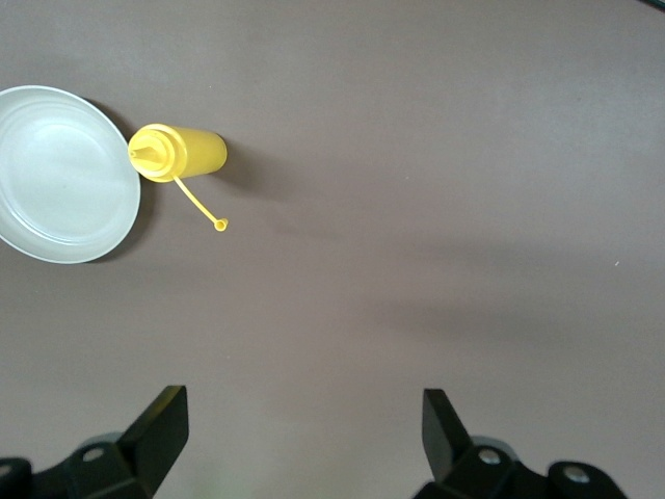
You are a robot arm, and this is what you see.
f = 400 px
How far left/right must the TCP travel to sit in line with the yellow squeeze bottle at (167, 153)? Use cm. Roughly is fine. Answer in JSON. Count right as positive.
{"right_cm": -12}
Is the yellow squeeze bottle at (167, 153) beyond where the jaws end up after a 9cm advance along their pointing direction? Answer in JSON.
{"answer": true}
